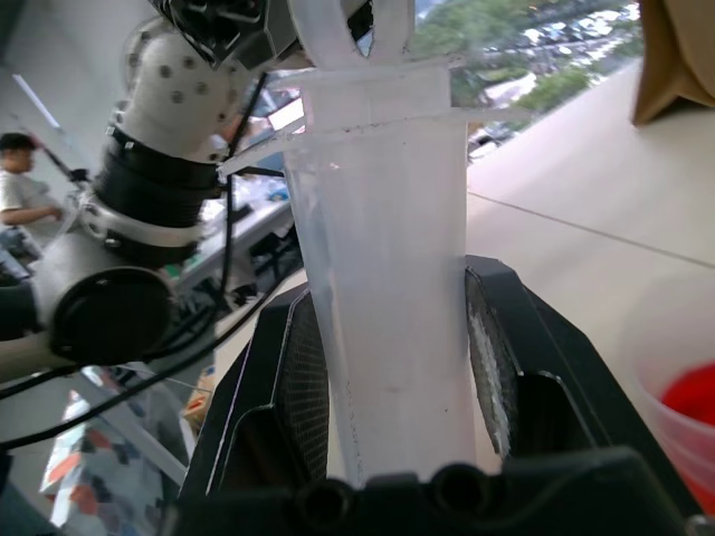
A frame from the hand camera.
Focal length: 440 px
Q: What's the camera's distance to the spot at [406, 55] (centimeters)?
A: 7.4 cm
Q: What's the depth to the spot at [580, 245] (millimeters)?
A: 378 mm
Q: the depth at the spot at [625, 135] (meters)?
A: 0.528 m
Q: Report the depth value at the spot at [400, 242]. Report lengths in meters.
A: 0.082 m
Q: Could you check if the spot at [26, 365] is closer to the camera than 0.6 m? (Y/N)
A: Y
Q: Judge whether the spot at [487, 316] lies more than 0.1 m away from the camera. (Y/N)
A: N
